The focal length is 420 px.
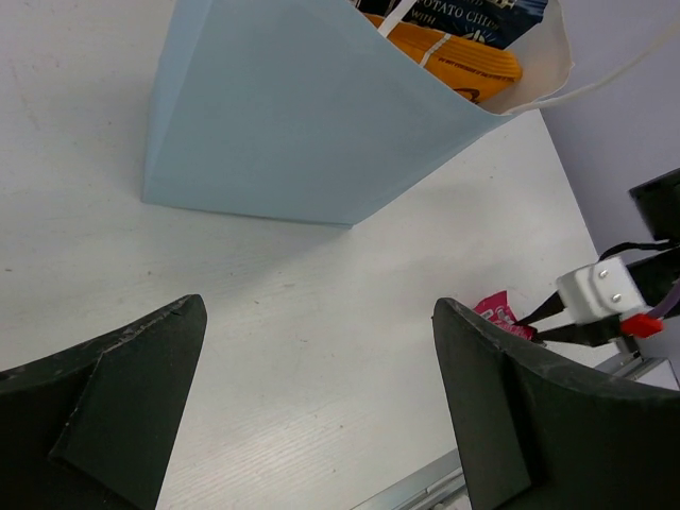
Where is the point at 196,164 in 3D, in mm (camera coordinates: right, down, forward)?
(-98, -68, 299)

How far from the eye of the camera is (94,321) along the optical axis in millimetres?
317

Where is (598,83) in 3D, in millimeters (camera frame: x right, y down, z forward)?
(431, -284, 667)

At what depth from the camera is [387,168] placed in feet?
1.00

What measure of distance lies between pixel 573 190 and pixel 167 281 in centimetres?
69.8

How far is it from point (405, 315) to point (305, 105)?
28.8cm

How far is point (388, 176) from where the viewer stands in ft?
1.05

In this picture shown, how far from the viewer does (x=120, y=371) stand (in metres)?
0.09

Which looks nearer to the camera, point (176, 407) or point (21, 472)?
point (21, 472)

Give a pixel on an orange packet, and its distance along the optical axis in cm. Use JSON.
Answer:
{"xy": [457, 58], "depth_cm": 21.6}

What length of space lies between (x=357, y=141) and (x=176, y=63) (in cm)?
11.4

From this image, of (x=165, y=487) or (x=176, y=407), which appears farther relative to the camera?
(x=165, y=487)

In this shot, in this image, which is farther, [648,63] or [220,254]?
[648,63]

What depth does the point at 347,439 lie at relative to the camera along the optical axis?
388mm

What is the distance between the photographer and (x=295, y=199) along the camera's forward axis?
36.4cm

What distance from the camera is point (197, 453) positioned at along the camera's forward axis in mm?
327

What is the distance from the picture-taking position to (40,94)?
1.127 ft

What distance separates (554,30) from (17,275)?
0.39 metres
